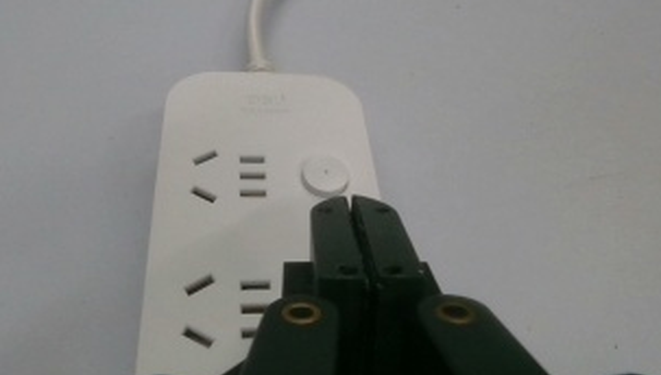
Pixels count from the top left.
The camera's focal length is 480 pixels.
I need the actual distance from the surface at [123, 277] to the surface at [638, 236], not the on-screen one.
It comes to 0.195 m.

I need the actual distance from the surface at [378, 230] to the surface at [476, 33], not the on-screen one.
It comes to 0.199 m.

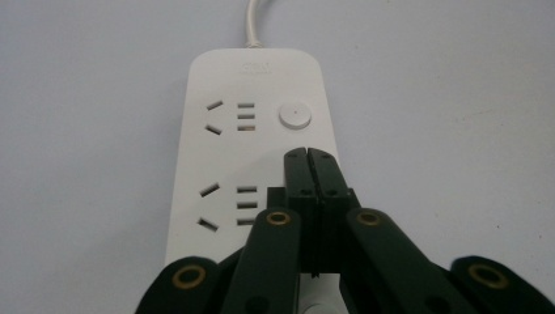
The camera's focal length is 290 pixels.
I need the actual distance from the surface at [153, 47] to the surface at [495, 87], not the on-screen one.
It comes to 0.232 m.

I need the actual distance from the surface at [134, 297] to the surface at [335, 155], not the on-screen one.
It comes to 0.103 m.

